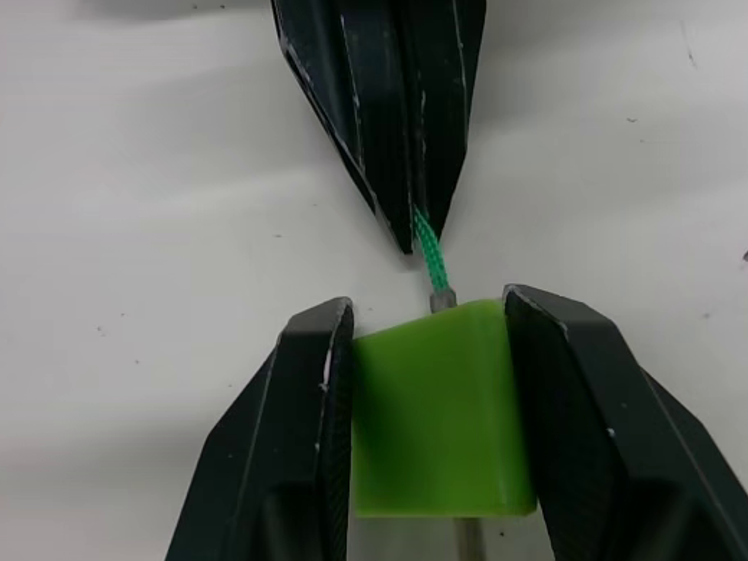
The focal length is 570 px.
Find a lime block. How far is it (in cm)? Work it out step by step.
Position in the image: (439, 402)
Edges: (428, 318), (447, 515)
Size in the image = √((447 - 428)² + (515 - 318)²) = 198 px
Actual size ≈ 2.8 cm
Depth = focal length × actual size / size in the image = 570 × 2.8 / 198 = 8.1 cm
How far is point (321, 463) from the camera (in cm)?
6.1
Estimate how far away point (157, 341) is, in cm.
10.4
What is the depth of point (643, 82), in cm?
12.2
